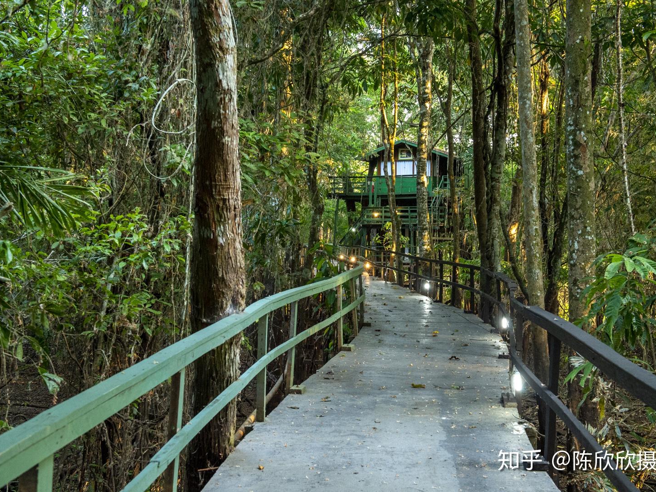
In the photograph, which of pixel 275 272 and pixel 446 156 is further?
pixel 446 156

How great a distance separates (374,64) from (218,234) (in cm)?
1352

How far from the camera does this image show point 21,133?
6.55 metres

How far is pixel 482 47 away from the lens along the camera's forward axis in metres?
15.7

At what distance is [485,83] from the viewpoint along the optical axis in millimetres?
20494

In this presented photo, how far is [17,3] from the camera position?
5726 mm

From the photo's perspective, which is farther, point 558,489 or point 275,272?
point 275,272

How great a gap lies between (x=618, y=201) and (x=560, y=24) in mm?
5966

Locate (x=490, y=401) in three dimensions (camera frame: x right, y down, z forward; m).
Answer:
(1.75, 1.67, 6.42)

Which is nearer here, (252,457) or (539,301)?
(252,457)

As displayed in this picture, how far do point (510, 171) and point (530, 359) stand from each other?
41.1 feet

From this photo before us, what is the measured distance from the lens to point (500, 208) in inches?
449

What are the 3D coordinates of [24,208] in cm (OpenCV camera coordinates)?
(-223, -27, 440)

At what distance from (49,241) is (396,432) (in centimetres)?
435

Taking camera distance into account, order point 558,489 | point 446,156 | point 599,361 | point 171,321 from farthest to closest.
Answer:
point 446,156
point 171,321
point 558,489
point 599,361

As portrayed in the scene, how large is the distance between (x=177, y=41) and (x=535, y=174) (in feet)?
17.0

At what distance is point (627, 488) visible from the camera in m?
2.78

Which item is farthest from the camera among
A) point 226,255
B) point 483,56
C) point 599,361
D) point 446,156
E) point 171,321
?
point 446,156

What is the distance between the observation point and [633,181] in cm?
1056

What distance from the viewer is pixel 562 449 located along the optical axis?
915 centimetres

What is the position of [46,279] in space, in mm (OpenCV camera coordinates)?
(-2671, 314, 5675)

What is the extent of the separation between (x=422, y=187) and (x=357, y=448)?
1727cm

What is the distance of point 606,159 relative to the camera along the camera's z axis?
1035 centimetres
